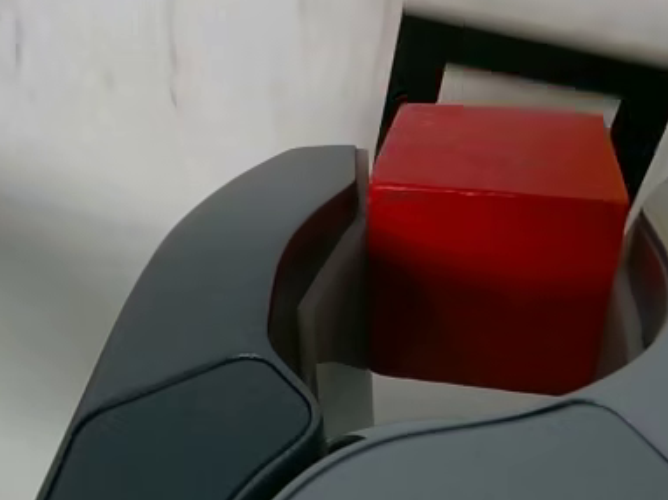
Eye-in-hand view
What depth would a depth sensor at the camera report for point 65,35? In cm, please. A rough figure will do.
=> Approximately 25 cm.
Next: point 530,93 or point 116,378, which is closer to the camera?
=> Point 116,378, it seems.
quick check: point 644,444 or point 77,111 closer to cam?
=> point 644,444
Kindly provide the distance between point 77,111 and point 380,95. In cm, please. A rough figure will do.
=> Somewhere around 12 cm.
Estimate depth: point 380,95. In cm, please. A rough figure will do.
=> Looks like 24 cm.
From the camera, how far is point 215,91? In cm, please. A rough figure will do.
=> It's roughly 25 cm from the lens.
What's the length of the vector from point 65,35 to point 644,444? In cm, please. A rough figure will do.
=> Looks like 25 cm.
